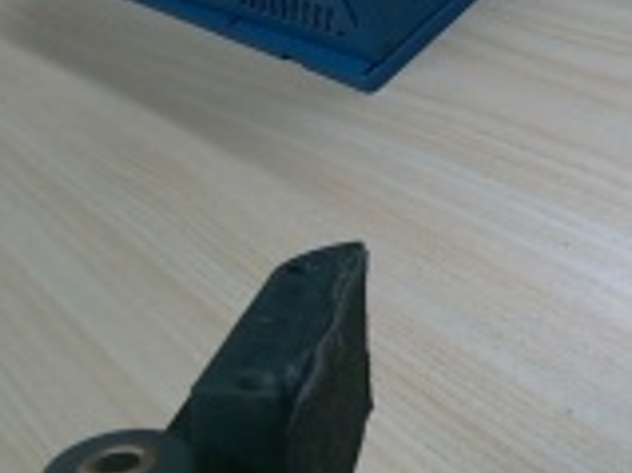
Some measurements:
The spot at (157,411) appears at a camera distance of 0.231 m.
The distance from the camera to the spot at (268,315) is 0.086 m.
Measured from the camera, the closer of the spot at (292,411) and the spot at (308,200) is the spot at (292,411).
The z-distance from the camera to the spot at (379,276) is 0.229 m.
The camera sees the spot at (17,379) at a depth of 0.263 m.
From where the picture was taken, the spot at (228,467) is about 0.074 m away.
